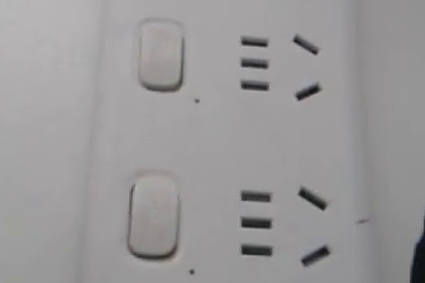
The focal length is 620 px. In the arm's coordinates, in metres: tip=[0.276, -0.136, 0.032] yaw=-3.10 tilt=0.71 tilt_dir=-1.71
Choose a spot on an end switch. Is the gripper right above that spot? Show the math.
End switch: at (152, 216)
Going straight down, the gripper lands at: (156, 279)
Gap right in the picture ≈ -0.001 m
Gap up in the picture ≈ 0.014 m
Picture right, in the arm's axes = (cos(yaw), sin(yaw)) = (cos(-3.10), sin(-3.10)) = (-0.999, -0.042)
Picture up, in the arm's axes = (-sin(yaw), cos(yaw)) = (0.042, -0.999)
Move = gap right × picture right + gap up × picture up = -0.001 × (-0.999, -0.042) + 0.014 × (0.042, -0.999) = (0.002, -0.014) m
New position = tip + move = (0.276, -0.136) + (0.002, -0.014) = (0.278, -0.150) m
Length of the move = √(0.002² + (-0.014)²) = 0.014 m
Lined up (within 0.02 m)? 0.014 < 0.02, so yes
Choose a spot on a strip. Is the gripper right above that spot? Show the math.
Strip: at (230, 148)
Going straight down, the gripper lands at: (156, 279)
Gap right in the picture ≈ 0.018 m
Gap up in the picture ≈ 0.031 m
Picture right, in the arm's axes = (cos(yaw), sin(yaw)) = (cos(-3.10), sin(-3.10)) = (-0.999, -0.042)
Picture up, in the arm's axes = (-sin(yaw), cos(yaw)) = (0.042, -0.999)
Move = gap right × picture right + gap up × picture up = 0.018 × (-0.999, -0.042) + 0.031 × (0.042, -0.999) = (-0.017, -0.032) m
New position = tip + move = (0.276, -0.136) + (-0.017, -0.032) = (0.259, -0.168) m
Length of the move = √((-0.017)² + (-0.032)²) = 0.036 m
Lined up (within 0.02 m)? 0.036 ≥ 0.02, so no
